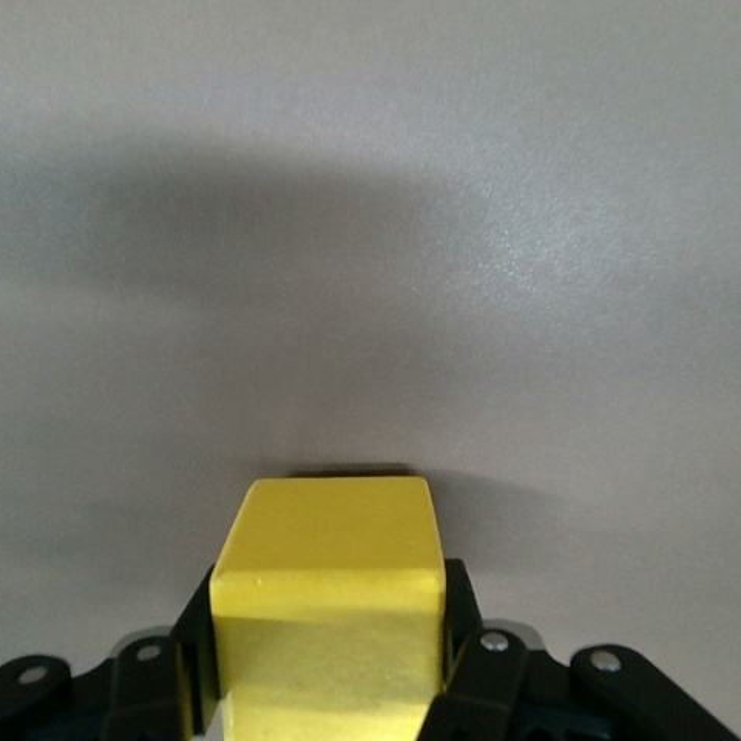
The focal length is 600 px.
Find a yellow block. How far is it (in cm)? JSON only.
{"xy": [329, 571], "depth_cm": 12.5}
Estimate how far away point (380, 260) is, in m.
0.160
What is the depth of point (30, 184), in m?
0.152
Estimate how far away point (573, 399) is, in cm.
17.0
